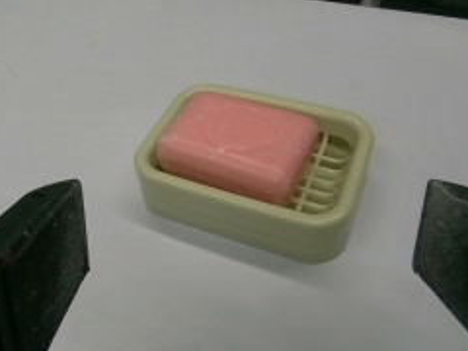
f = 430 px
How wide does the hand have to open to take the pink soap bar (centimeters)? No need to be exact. 8 cm
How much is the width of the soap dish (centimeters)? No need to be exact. 12 cm
